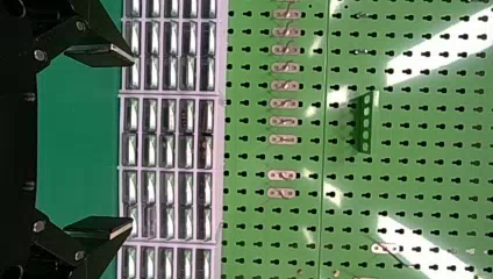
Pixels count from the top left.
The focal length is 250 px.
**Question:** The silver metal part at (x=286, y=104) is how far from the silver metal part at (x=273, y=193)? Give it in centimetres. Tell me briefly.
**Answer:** ~25.1 centimetres

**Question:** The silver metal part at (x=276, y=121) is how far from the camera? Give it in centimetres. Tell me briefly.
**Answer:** About 69.6 centimetres.

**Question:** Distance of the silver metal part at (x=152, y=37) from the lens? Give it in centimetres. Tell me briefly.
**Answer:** That's 54.7 centimetres.

